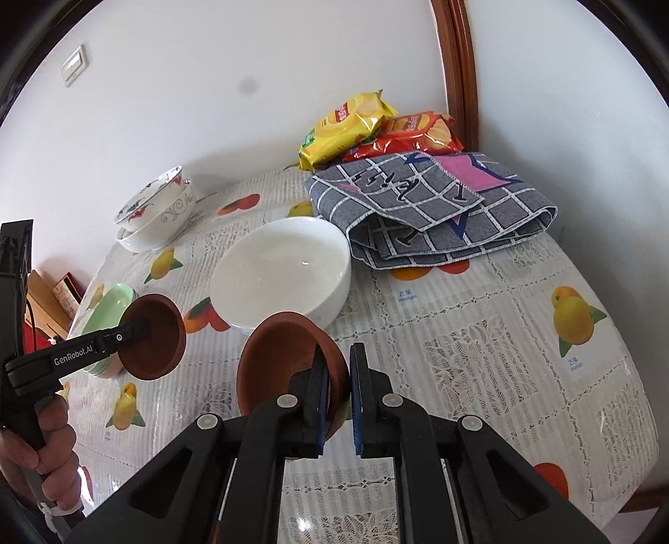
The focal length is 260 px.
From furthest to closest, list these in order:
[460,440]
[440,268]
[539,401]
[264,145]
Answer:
1. [264,145]
2. [440,268]
3. [539,401]
4. [460,440]

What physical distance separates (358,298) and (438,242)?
0.097 m

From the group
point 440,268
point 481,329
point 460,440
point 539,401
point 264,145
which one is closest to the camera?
point 460,440

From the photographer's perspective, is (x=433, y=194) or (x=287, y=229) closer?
(x=287, y=229)

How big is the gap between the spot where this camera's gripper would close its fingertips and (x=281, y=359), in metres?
0.035

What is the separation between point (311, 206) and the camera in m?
0.346

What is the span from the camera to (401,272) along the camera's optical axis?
24.5 cm

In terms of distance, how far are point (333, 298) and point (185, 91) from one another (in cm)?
54.3

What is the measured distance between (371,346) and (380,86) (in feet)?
1.705

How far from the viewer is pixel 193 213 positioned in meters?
0.462

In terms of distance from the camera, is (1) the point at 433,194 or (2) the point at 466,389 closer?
(2) the point at 466,389

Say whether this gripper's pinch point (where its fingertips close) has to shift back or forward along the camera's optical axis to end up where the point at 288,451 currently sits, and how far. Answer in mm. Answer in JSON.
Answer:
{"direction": "back", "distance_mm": 63}

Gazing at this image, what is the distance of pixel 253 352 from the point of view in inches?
5.27

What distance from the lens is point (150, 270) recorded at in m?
0.352

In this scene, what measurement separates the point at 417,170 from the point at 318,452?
319mm

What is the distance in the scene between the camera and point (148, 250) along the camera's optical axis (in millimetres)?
382

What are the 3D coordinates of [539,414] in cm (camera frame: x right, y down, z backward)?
(14.8, 9.6, -13.1)

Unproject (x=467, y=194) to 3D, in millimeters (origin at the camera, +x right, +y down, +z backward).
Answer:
(146, -105, -258)

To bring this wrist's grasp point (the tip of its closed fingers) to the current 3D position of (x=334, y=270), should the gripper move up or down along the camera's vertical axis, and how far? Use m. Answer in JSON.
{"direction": "up", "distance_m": 0.049}

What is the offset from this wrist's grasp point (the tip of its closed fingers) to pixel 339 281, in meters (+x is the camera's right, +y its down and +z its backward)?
(-0.001, -0.039, -0.049)

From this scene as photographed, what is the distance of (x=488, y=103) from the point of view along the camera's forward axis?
0.371m

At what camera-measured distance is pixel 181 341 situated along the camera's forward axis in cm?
16.9

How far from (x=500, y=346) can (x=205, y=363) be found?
0.271 m

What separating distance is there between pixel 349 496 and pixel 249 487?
133mm

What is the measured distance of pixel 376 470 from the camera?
5.53 inches

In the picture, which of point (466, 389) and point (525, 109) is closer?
point (466, 389)

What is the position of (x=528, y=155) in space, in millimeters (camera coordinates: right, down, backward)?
(346, -238, -333)
